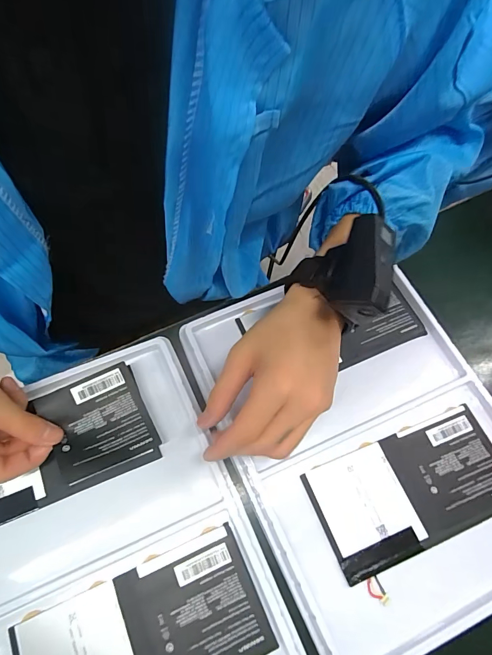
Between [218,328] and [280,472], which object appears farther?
[218,328]

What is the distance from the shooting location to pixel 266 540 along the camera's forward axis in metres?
0.284

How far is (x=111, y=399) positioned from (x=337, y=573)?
0.763 feet

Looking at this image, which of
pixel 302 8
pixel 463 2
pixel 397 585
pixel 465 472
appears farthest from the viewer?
pixel 465 472

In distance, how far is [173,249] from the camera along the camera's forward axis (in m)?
0.265

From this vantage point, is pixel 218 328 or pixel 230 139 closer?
pixel 230 139

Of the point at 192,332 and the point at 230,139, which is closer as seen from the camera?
the point at 230,139

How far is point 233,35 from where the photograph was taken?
0.171 meters

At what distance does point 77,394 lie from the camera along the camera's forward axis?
0.283m

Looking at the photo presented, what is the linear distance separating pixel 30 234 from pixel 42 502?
20.6 centimetres

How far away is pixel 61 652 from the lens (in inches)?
8.67

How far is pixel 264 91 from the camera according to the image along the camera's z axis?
19.6 cm

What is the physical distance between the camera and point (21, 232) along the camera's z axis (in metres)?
0.213

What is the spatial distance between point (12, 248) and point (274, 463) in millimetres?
255

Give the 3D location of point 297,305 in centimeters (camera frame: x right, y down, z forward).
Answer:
(3.8, -1.5, 27.8)

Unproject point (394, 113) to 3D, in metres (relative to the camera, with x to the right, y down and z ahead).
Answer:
(0.104, -0.151, 0.282)

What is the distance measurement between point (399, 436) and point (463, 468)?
2.27 inches

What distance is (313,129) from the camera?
24.7 centimetres

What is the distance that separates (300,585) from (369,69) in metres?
0.348

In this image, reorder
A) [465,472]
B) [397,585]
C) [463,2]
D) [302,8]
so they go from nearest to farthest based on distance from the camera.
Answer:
[302,8] → [463,2] → [397,585] → [465,472]

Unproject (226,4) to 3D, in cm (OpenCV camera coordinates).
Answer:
(-0.9, -13.1, 16.0)

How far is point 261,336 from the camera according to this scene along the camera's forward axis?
10.60 inches

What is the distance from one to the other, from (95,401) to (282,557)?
202 mm
